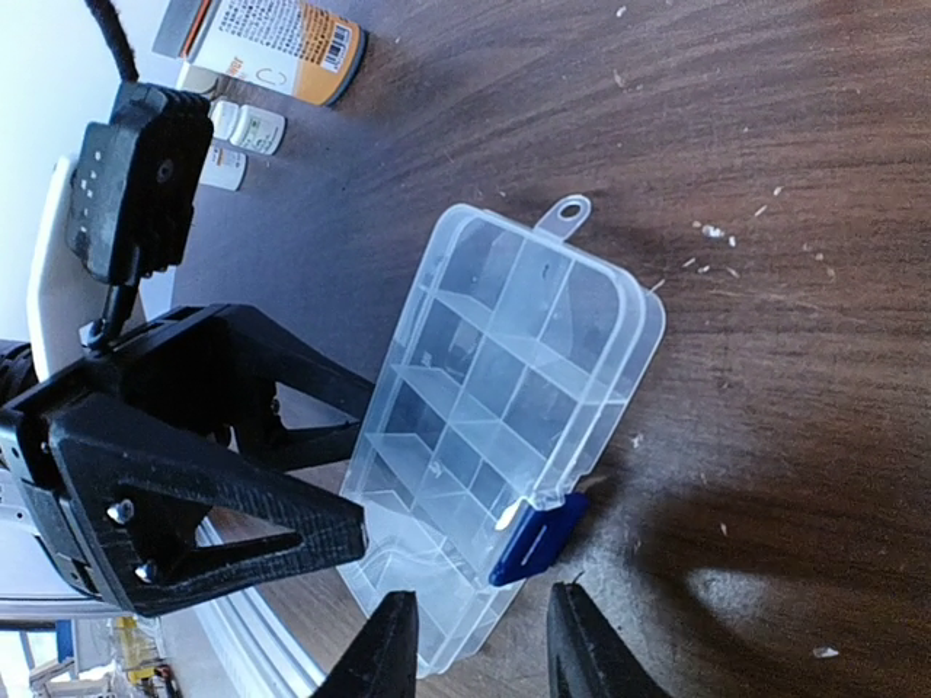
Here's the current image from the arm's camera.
> Would the labelled bottle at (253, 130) need to move right to be level horizontally with the gripper, the gripper staying put? Reply YES or NO.
YES
> Out of reach or not: with a 0.01 metres straight-line reach from the fingertips, is the blue latch out of reach? Reply YES or NO.
YES
> Should the gripper move down or up in the image if it needs to back off from the labelled bottle?
down
> When the labelled bottle is moved over to the blue latch, does it end up farther from the camera or closer to it?
closer
